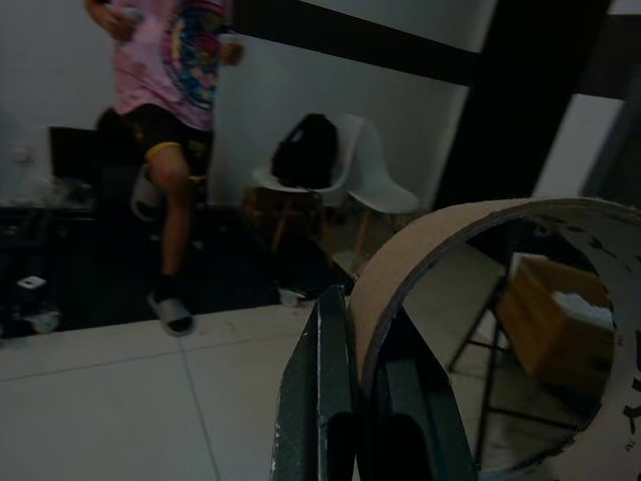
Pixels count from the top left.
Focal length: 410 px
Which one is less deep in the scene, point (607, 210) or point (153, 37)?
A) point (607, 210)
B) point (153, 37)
A
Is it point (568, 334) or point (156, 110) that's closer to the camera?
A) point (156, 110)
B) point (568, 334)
B
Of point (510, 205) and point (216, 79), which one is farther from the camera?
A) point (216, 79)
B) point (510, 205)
A
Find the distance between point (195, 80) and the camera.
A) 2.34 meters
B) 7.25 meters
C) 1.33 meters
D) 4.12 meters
C
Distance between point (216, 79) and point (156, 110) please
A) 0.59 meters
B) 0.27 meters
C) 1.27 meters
B
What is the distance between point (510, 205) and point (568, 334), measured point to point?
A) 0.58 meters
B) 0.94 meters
B
